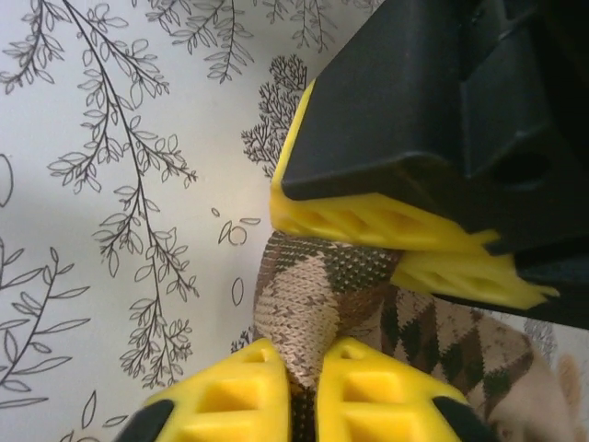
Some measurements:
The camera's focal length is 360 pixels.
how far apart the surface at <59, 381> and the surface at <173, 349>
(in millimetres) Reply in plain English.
The distance of the surface at <59, 381> from the surface at <173, 349> is about 26 mm.
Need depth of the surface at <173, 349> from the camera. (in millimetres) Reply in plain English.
From the lens, the surface at <173, 349> is about 96 mm away.
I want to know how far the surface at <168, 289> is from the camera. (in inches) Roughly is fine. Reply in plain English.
The depth of the surface at <168, 289> is 4 in.
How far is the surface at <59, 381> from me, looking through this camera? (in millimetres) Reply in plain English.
Seen from the camera, the surface at <59, 381> lies at a depth of 81 mm.
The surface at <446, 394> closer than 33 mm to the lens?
no
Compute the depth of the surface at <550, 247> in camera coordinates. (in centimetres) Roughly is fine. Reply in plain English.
The surface at <550, 247> appears at a camera distance of 6 cm.
